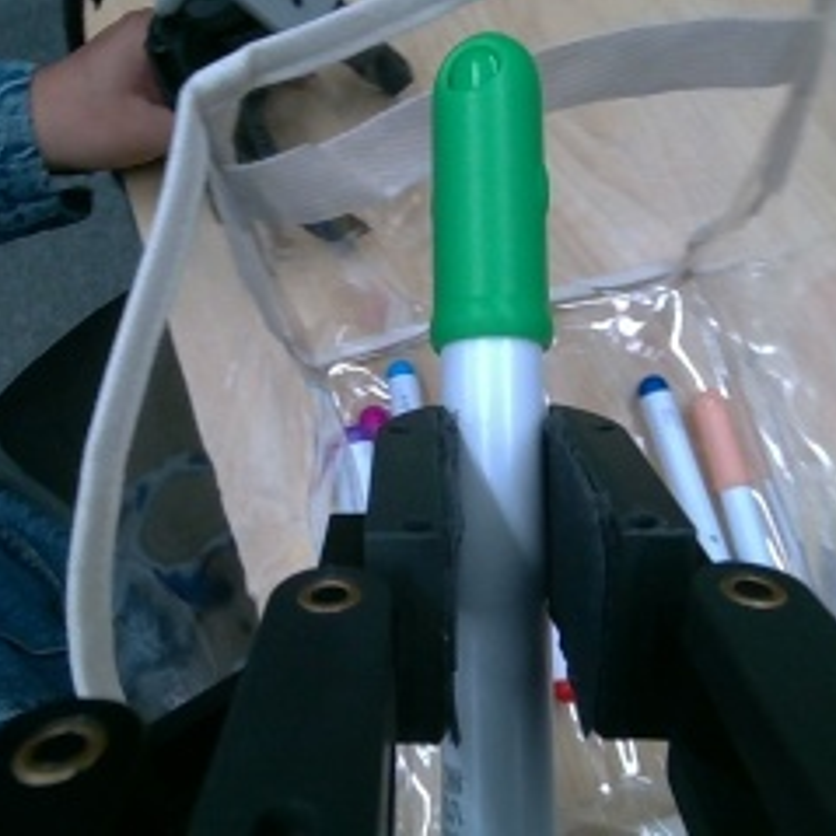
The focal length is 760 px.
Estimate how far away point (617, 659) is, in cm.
7.8
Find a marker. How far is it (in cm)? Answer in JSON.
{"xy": [659, 404], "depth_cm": 34.7}
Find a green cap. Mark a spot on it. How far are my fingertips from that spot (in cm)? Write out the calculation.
Where the fingertips would meet: pixel (488, 460), depth ≈ 11.2 cm
Green cap: pixel (487, 194), depth ≈ 11.8 cm
Forward = object depth − fingertip depth = 11.8 − 11.2 = 0.6 cm
Right of the fingertips ≈ 0.0 cm
Down from the fingertips ≈ -4.1 cm
Total distance = √(forward² + right² + down²) = √(0.6² + 0.0² + (-4.1)²) = 4.1 cm
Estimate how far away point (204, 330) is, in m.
0.39
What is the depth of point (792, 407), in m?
0.35
